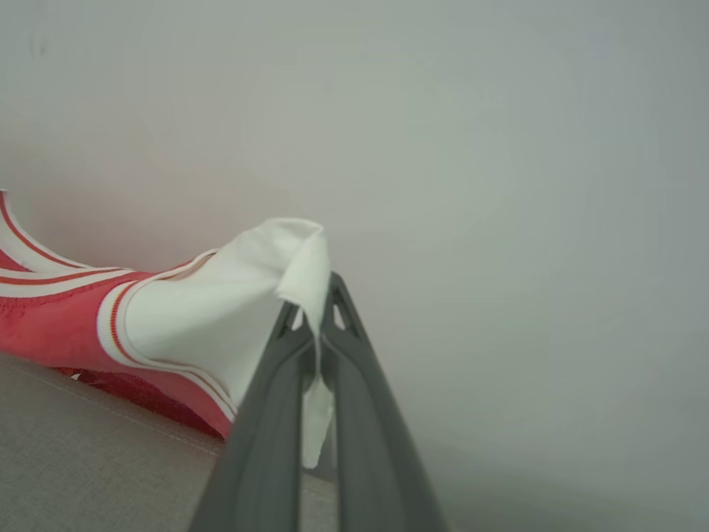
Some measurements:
1. please estimate depth for the point at 17,188
Give it in cm. Tell me briefly.
Roughly 29.3 cm from the viewpoint.
2. please estimate depth for the point at 524,351
Give it in cm. Tell me briefly.
Roughly 30.5 cm from the viewpoint.
3. please estimate depth for the point at 436,32
Give it in cm. Tell me briefly.
Roughly 19.8 cm from the viewpoint.
4. please estimate depth for the point at 494,43
Give it in cm. Tell me briefly.
Roughly 19.7 cm from the viewpoint.
5. please estimate depth for the point at 653,499
Give it in cm. Tell me briefly.
Roughly 38.0 cm from the viewpoint.
6. please estimate depth for the point at 445,304
Give it in cm. Tell me briefly.
Roughly 29.1 cm from the viewpoint.
